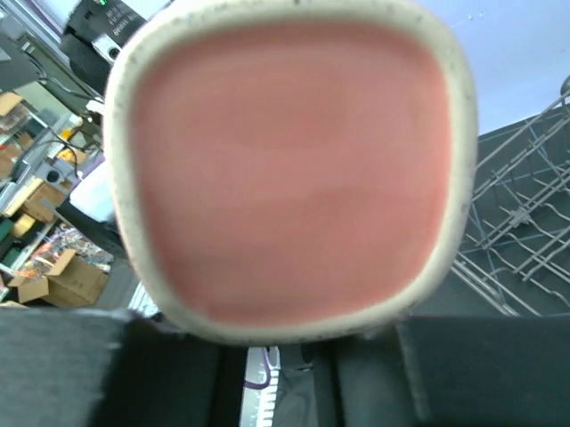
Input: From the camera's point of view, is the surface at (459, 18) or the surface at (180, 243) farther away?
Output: the surface at (459, 18)
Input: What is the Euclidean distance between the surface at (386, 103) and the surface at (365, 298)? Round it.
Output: around 4cm
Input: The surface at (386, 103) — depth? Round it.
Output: around 6cm
